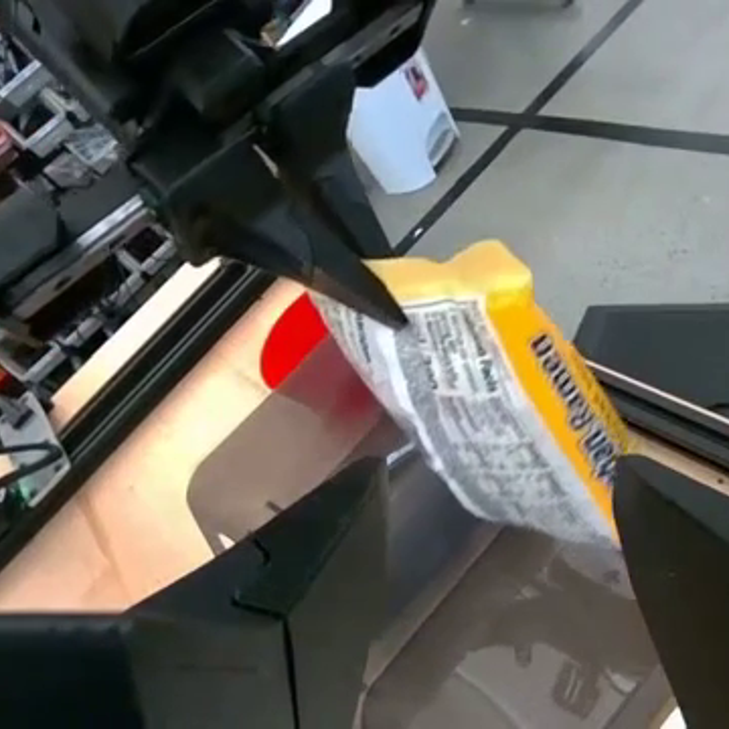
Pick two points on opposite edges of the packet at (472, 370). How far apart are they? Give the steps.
Physical size ~ 11.6 cm
Edge pixels: (403, 258), (578, 541)
Size in pixels = sqrt((578 - 403)**2 + (541 - 258)**2) = 333 px
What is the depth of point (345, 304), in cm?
21.8
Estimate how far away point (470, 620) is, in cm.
35.8
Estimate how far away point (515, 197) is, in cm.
201.2
